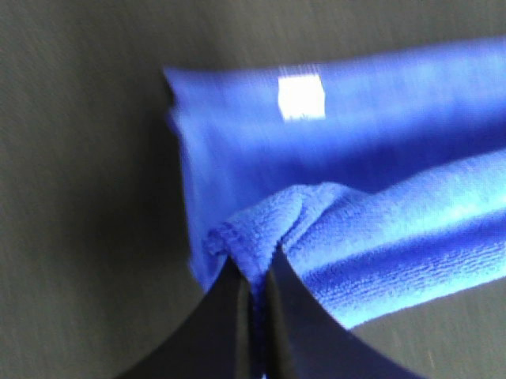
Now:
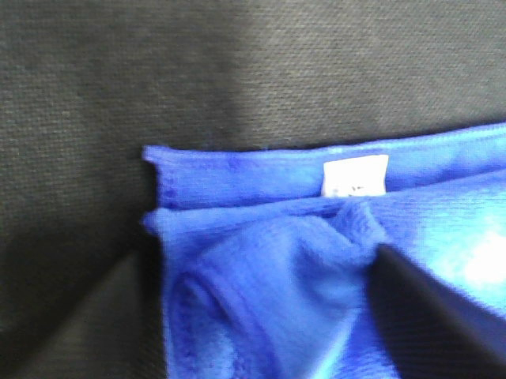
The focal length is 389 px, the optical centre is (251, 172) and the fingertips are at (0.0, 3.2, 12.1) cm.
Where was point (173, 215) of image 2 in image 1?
[189, 121]
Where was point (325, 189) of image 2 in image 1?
[279, 102]
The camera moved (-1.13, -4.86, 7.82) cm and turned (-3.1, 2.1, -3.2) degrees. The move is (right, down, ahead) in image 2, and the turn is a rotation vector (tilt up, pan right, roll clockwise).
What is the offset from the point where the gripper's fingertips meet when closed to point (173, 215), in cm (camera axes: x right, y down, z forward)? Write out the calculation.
Same point in image 1: (189, 121)
Lens distortion: small
Without the rotation = (189, 121) rotated by (3.1, -2.1, 3.2) degrees = (177, 95)
Shift in y = 95 - 215 = -120 px
Pixels from centre = 95 - 172 = -77 px
Depth = (focal length * move down - pixels from centre * move ahead) / shift = (389 * (-4.86) - (-77) * 7.82) / (-120) = (-1890.54 - (-602.14)) / (-120) = -1288.4 / (-120) = 10.7 cm
Right of the camera = (x - centre x) * depth / focal length = (173 - 251) * 10.7 / 389 = -2.1 cm
Down from the camera = (y - centre y) * depth / focal length = (215 - 172) * 10.7 / 389 = 1.2 cm
Offset = (right, down, depth) - fingertips = (-2.1, 1.2, 10.7) - (0.0, 3.2, 12.1) = (-2.1, -2.0, -1.4) cm
If I closed now, would that point be between the fingertips? no
